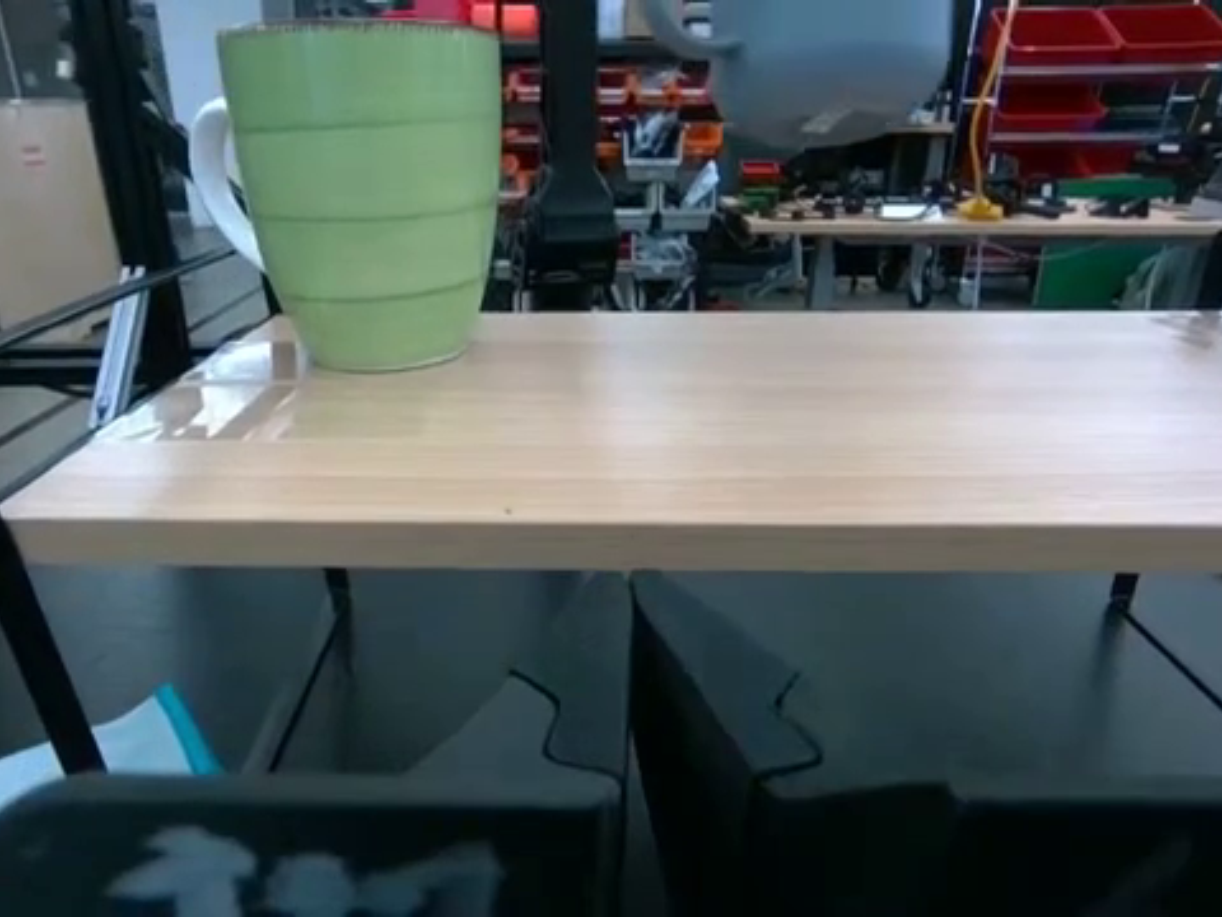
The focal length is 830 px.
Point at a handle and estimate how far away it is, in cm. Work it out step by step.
Pixel: (210, 136)
Edge pixels: (201, 107), (233, 246)
Span in pixels = √((233 - 201)² + (246 - 107)²) = 143 px
Physical span ≈ 4.9 cm
Depth = focal length · physical span / span in pixels = 830 · 4.9 / 143 = 28.4 cm
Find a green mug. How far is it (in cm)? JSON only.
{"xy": [362, 98], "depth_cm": 23.8}
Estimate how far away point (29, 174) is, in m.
3.257
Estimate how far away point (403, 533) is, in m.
0.187
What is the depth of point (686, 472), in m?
0.207
